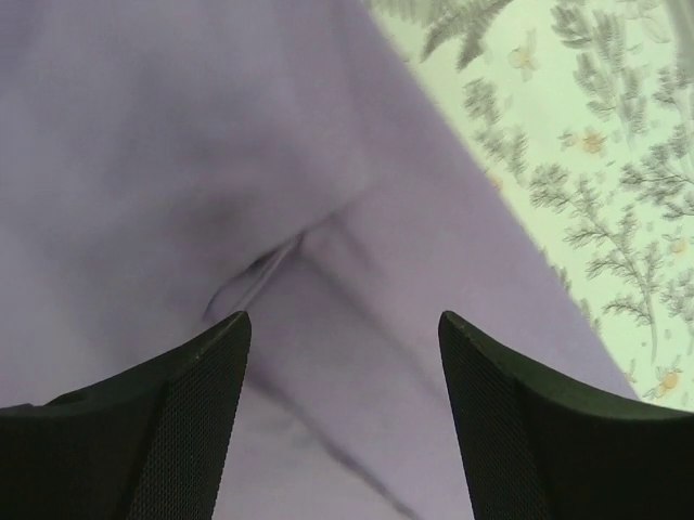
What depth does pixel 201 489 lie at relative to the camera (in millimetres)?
103

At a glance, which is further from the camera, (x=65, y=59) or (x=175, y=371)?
(x=65, y=59)

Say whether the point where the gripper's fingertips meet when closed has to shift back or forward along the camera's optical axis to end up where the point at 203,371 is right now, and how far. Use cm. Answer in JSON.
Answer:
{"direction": "back", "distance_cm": 4.6}

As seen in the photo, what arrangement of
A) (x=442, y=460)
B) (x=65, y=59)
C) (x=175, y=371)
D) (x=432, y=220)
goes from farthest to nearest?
(x=442, y=460) → (x=432, y=220) → (x=65, y=59) → (x=175, y=371)

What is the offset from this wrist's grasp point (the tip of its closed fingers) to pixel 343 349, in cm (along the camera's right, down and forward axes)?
(-0.1, 2.2, 5.7)

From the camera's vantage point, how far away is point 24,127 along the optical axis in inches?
5.84

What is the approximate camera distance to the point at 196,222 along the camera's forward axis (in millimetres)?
172

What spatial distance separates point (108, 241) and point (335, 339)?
0.346 feet

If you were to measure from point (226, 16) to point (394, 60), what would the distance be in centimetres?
7.0

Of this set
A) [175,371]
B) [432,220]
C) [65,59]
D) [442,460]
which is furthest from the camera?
[442,460]

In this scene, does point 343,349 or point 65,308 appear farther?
point 343,349

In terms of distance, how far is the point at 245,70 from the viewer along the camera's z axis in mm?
166

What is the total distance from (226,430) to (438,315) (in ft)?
0.409

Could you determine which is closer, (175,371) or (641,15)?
(175,371)

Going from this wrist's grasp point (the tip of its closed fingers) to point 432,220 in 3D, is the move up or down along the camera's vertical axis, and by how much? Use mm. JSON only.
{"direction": "up", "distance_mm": 40}

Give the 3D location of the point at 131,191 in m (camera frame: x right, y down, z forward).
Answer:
(-0.083, -0.028, 0.162)

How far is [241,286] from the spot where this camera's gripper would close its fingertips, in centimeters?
5.8

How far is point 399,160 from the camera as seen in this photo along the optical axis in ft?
0.630

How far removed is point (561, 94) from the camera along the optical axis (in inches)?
8.45

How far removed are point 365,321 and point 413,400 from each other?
0.055 metres

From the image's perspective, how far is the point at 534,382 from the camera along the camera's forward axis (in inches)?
3.32

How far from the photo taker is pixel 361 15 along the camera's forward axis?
174mm

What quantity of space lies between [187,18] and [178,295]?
106 mm

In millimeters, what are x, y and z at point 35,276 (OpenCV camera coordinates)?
(-116, 4, 157)

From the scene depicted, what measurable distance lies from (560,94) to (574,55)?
20 mm

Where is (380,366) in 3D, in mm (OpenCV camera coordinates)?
(16, 51, 215)

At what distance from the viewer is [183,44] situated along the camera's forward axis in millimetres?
158
